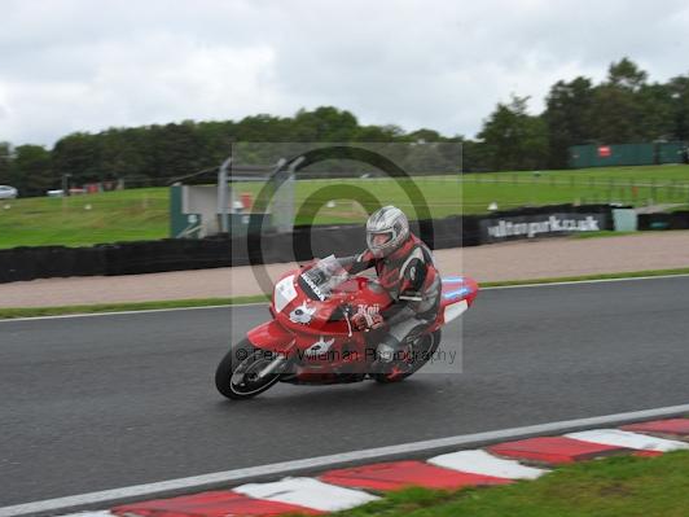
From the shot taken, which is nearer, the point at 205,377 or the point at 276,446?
the point at 276,446

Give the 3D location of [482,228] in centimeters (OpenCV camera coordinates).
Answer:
(393, -85, 2310)

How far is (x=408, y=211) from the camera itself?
14.6 m

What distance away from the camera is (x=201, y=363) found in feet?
27.4

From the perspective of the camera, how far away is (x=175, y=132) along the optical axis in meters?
64.2

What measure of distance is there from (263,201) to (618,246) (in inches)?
385

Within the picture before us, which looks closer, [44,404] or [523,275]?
[44,404]

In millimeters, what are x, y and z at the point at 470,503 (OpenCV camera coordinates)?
(670, 1298, 4299)

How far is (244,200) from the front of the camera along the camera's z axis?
23291mm

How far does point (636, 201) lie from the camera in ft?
121

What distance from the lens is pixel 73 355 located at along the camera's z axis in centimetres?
878

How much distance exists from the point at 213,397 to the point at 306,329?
1.12 meters

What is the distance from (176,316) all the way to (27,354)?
10.1 ft

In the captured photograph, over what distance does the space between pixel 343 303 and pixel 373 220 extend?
0.73 meters

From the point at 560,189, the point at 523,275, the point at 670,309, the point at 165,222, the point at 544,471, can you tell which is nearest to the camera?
the point at 544,471

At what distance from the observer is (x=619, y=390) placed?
7.13m

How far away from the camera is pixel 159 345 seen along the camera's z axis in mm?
9335

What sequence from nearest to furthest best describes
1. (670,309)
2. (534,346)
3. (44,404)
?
(44,404)
(534,346)
(670,309)

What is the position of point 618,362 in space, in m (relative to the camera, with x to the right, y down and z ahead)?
(2.78, 1.05, 8.21)

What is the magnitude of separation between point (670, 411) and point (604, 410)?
49 cm

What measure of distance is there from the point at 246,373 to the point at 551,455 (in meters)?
2.63

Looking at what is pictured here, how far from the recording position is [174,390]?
7.19 m

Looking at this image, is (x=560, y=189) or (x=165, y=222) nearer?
(x=165, y=222)
